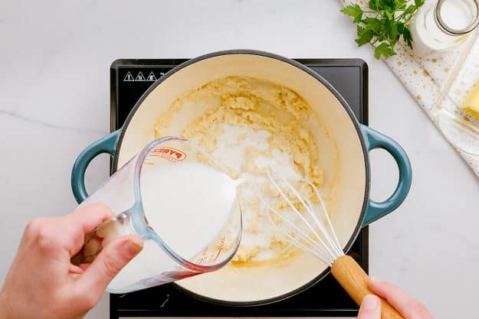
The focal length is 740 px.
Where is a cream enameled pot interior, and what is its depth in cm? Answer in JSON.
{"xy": [331, 161], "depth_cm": 77.1}
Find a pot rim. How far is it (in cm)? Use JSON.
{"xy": [342, 104], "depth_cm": 68.2}
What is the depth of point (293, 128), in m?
0.792
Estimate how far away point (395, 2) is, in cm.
76.5
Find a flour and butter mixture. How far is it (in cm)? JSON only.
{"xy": [250, 147], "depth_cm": 79.1}
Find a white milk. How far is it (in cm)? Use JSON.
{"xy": [178, 216], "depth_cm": 65.9}
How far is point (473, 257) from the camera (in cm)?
81.5
